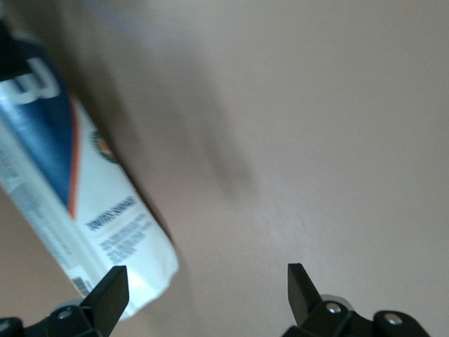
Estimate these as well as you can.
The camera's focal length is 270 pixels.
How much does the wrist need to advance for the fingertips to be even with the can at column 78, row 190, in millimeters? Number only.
36
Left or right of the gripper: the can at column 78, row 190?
left
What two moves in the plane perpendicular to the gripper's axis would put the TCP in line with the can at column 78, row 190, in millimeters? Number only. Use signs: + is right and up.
-95, 41
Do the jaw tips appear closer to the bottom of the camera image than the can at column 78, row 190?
yes
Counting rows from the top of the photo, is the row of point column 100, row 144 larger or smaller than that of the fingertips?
smaller
